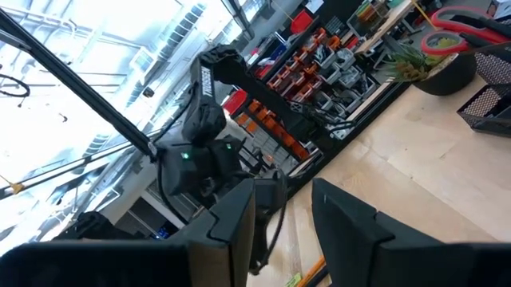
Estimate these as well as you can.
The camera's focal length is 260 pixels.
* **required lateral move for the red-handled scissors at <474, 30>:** right
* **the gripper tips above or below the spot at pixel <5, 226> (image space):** above
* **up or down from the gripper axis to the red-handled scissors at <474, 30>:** up
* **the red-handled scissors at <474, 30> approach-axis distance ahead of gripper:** 0.257 metres
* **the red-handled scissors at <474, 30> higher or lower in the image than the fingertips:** higher
